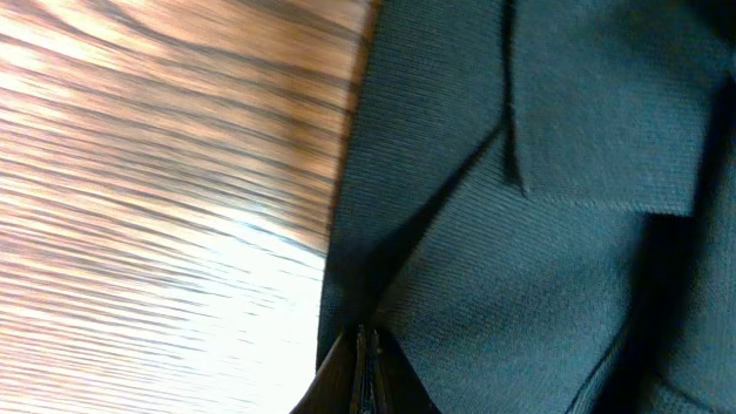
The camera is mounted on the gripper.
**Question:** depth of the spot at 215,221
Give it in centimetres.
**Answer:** About 10.1 cm from the camera.

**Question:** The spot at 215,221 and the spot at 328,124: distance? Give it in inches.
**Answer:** Around 1.6 in, point to point.

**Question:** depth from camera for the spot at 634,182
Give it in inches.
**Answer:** Approximately 4.1 in.

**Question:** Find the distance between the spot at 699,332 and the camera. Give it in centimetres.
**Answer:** Roughly 11.2 cm.

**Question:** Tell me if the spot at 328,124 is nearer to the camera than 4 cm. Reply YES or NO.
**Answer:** NO.

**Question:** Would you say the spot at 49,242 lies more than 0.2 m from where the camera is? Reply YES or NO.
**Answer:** NO.

